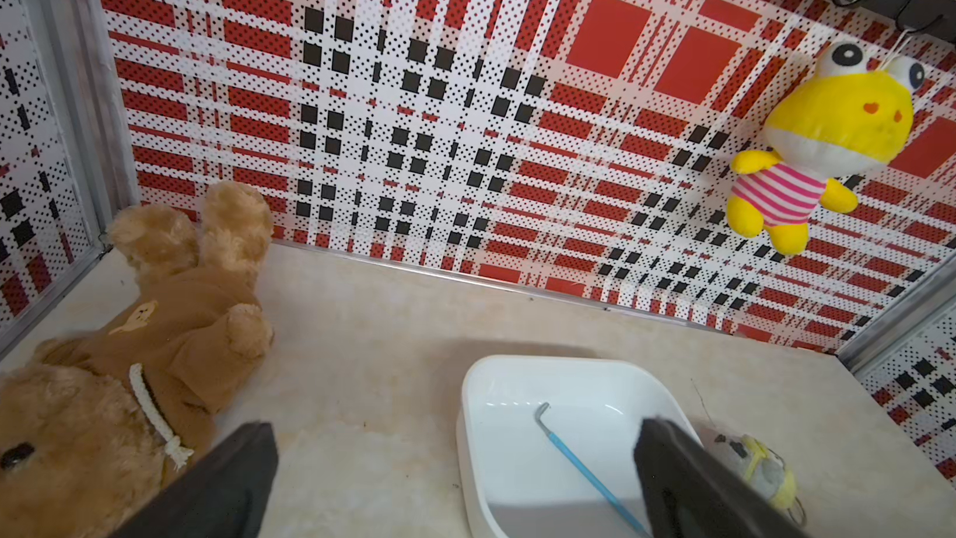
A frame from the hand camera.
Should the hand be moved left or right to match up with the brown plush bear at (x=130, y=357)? That's left.
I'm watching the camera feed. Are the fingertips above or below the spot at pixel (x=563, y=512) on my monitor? The fingertips appear above the spot at pixel (x=563, y=512) in the photo.
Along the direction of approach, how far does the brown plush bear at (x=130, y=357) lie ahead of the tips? 14.4 cm.
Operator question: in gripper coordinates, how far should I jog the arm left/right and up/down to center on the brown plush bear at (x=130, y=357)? Shift 22.9 cm to the left and 12.1 cm down.
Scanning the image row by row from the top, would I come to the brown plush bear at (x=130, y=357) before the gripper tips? Yes.
